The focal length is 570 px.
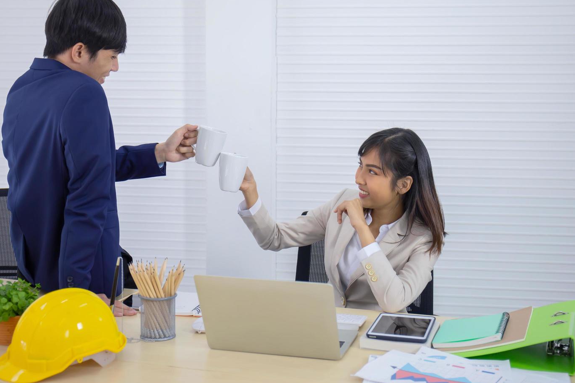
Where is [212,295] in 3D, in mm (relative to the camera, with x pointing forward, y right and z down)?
(1338, -177, 247)

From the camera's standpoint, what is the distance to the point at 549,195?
291 cm

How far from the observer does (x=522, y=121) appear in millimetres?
2884

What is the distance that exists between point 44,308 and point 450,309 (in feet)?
7.64

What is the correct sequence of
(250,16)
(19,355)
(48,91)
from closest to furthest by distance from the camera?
(19,355), (48,91), (250,16)

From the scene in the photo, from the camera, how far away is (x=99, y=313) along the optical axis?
4.15ft

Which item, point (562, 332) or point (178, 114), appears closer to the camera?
point (562, 332)

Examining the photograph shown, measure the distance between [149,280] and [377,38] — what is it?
6.70 feet

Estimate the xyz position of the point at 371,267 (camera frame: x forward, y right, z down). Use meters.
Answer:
(1.74, 0.26, 0.23)

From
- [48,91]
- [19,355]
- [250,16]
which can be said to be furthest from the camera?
[250,16]

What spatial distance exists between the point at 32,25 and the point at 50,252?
2087mm

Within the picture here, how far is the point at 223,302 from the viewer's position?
1.33m

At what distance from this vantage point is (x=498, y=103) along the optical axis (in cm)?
290

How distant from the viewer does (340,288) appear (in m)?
2.05

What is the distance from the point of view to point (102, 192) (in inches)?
64.1

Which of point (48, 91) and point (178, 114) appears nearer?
point (48, 91)

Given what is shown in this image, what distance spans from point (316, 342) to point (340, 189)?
180 centimetres

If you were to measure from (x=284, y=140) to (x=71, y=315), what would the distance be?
201cm

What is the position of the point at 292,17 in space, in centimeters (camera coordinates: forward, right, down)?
(301, 3, -92)

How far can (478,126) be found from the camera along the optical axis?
2925 mm

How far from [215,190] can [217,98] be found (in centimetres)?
47

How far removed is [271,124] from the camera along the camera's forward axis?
9.44 ft

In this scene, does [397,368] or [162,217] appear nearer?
[397,368]
